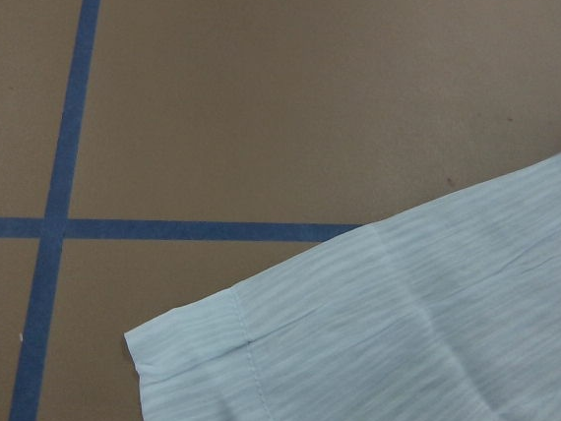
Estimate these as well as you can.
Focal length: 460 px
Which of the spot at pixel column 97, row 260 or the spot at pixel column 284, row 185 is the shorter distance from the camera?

It's the spot at pixel column 97, row 260.

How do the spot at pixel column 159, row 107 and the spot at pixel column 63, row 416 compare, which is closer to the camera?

The closer one is the spot at pixel column 63, row 416.

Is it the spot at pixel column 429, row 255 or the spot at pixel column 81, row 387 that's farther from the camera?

Looks like the spot at pixel column 429, row 255.

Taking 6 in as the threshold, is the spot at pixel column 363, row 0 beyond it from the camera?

yes

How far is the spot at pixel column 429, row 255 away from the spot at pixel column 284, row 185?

Around 3.2 in.

